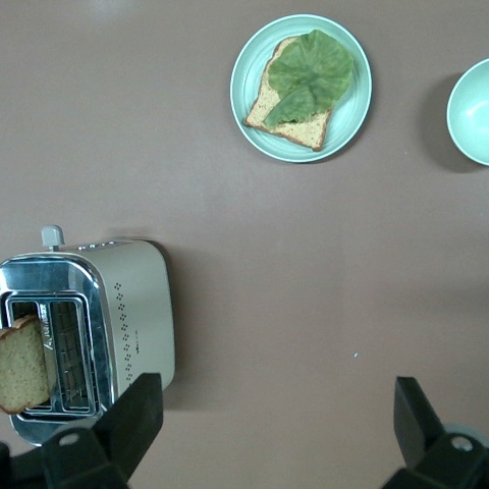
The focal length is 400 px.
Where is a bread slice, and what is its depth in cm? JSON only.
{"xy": [11, 364], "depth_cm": 45.9}
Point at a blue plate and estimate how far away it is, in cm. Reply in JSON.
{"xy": [351, 109], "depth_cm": 55.3}
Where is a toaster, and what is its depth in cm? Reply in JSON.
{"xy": [100, 297], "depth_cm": 46.1}
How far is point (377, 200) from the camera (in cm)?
57.3
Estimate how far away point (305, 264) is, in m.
0.599
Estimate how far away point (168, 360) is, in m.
0.607
